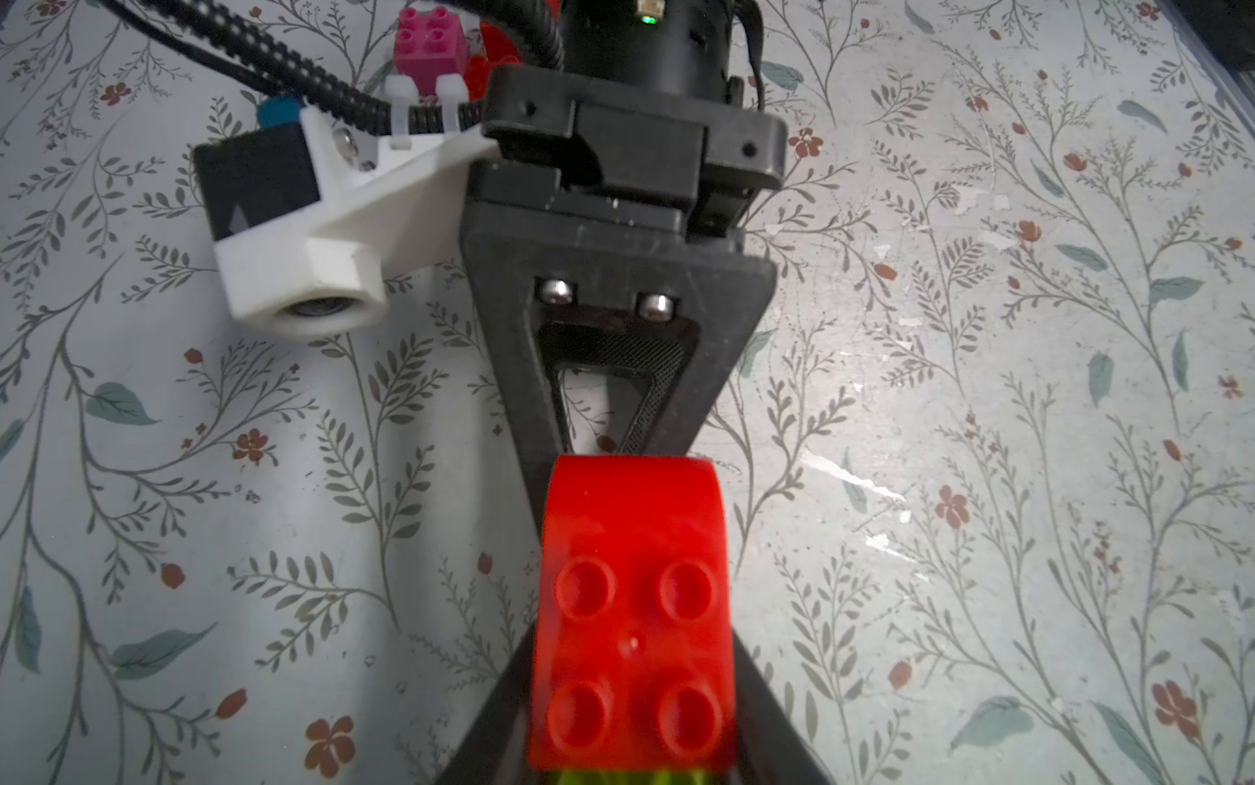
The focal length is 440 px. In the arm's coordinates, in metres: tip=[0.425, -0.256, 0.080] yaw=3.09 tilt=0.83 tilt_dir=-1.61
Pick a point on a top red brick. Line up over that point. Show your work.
Top red brick: pixel (631, 612)
Where the gripper would land: (627, 639)
Offset right in the picture ~ 0.002 m
Offset up in the picture ~ 0.007 m
Picture right, in the arm's axes = (cos(yaw), sin(yaw)) = (cos(3.09), sin(3.09)) = (-0.999, 0.052)
Picture up, in the arm's axes = (-sin(yaw), cos(yaw)) = (-0.052, -0.999)
Move = offset right * picture right + offset up * picture up = 0.002 * (-0.999, 0.052) + 0.007 * (-0.052, -0.999) = (-0.002, -0.007) m
Goal = tip + move = (0.425, -0.256) + (-0.002, -0.007) = (0.423, -0.263) m
Length of the move = sqrt((-0.002)**2 + (-0.007)**2) = 0.007 m
Already lined up (within 0.02 m)? 0.007 < 0.02, so yes
